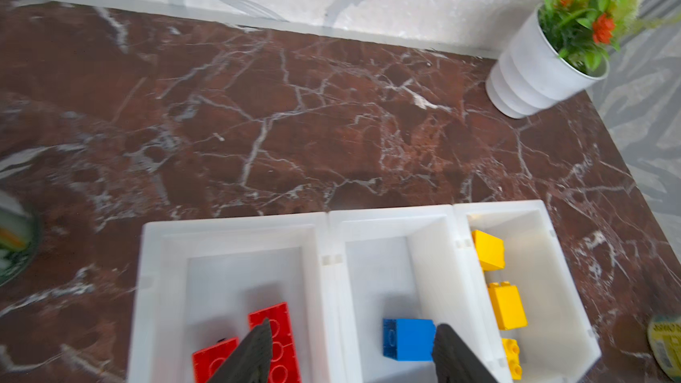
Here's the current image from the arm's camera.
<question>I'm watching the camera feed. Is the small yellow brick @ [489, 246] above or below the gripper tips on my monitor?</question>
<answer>above</answer>
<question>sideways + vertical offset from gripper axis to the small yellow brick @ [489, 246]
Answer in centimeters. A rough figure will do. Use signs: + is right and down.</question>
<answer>[16, 11]</answer>
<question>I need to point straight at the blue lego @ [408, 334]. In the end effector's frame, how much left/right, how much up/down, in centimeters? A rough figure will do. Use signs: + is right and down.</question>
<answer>[5, 13]</answer>
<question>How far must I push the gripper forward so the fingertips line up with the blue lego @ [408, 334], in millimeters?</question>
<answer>100</answer>
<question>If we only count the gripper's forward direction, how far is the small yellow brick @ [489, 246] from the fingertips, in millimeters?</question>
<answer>183</answer>
